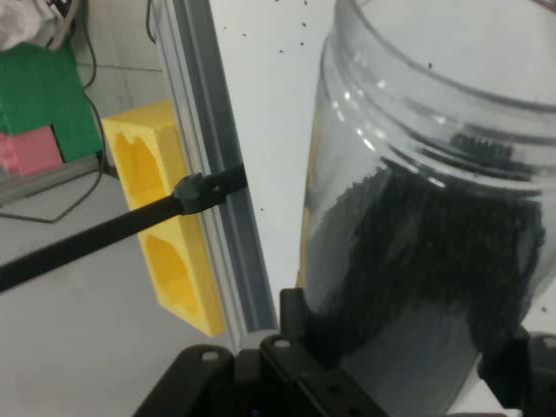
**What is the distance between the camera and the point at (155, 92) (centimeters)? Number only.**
163.3

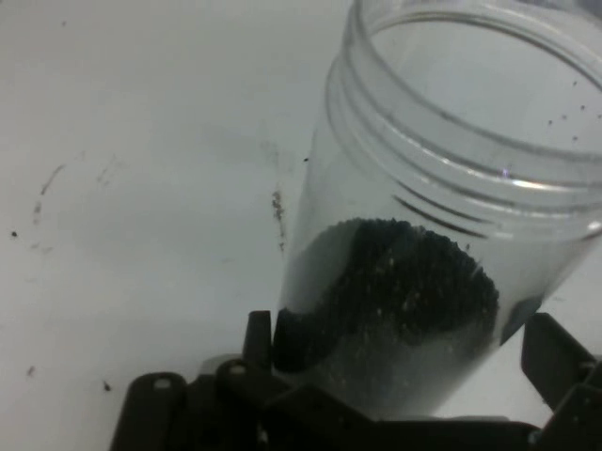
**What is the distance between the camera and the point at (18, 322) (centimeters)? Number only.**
24.8

